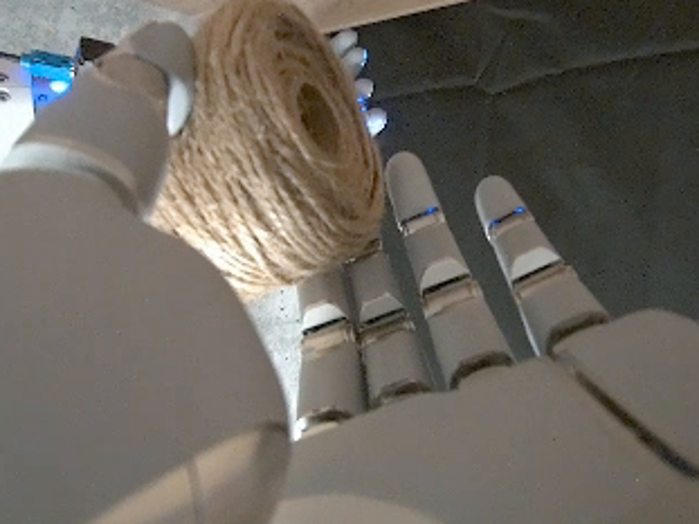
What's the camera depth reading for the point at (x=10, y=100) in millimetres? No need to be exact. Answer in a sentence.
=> Along the camera's viewing axis, the point at (x=10, y=100) is 297 millimetres out.
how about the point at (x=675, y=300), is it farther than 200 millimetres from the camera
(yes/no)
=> Yes.
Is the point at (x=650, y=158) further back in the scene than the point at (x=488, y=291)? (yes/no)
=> No.
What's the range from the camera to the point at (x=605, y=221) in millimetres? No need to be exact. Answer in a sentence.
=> Looking through the camera, the point at (x=605, y=221) is about 528 millimetres away.
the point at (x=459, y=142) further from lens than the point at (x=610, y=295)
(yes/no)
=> Yes.
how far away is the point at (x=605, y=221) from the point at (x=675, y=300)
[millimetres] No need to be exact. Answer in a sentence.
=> distance from the point at (x=675, y=300) to the point at (x=605, y=221) is roughly 96 millimetres
